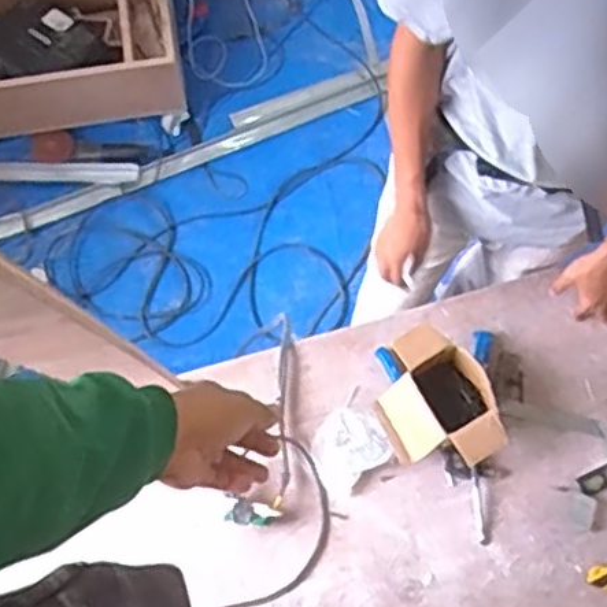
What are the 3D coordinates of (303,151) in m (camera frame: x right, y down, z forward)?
(0.000, -0.393, 2.245)

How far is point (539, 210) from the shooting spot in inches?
49.56

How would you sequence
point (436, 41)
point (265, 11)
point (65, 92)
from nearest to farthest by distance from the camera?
1. point (436, 41)
2. point (65, 92)
3. point (265, 11)

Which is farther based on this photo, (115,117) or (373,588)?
(115,117)

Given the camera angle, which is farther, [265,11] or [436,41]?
[265,11]

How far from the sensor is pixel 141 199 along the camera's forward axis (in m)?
2.255

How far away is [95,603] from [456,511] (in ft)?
2.632

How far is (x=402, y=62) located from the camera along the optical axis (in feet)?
3.675

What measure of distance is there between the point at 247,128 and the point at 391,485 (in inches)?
48.42

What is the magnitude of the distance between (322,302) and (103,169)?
64.9 centimetres

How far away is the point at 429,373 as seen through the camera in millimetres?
1372

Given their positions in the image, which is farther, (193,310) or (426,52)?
(193,310)

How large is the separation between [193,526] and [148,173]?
1.159 m

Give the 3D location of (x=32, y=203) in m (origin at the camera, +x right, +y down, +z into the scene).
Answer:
(-0.679, -0.251, 2.209)

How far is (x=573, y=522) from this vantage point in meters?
1.348

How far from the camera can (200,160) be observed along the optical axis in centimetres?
227.5

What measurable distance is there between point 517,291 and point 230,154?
3.413ft

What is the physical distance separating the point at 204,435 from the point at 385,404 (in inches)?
30.71

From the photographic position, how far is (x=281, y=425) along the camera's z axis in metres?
1.364

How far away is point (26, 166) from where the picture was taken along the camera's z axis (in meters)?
2.189

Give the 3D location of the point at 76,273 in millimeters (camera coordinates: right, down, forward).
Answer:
(-563, -75, 2184)

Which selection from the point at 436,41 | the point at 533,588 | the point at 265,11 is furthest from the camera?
the point at 265,11

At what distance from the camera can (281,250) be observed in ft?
7.209
